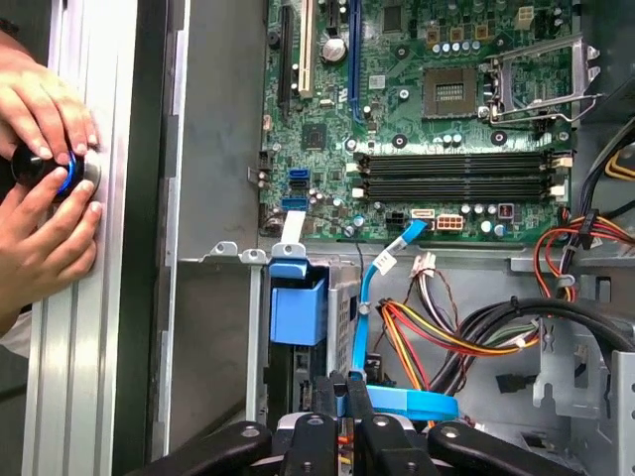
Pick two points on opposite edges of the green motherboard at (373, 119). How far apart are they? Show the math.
Real size ≈ 23.9 cm
Opposite edges: (264, 117), (568, 123)
Size in pixels = √((568 - 264)² + (123 - 117)²) = 304 px
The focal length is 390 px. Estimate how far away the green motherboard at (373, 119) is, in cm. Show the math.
Distance from the camera = focal length · real size / size in pixels = 390 · 23.9 / 304 = 30.7 cm
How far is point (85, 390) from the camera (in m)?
0.40
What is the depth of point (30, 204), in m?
0.36
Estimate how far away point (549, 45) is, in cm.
27.6
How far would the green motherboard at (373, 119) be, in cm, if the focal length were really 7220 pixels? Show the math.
Distance from the camera = focal length · real size / size in pixels = 7220 · 23.9 / 304 = 567.6 cm
